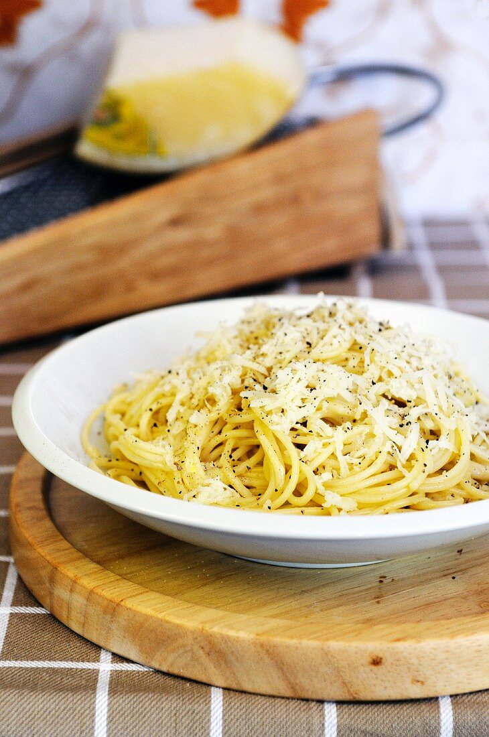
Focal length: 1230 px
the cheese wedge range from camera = 726 mm.
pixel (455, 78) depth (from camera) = 865 mm.
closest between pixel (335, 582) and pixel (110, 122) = Pixel (335, 582).
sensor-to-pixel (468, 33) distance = 850 mm.
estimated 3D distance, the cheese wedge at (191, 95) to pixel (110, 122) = 50 mm.
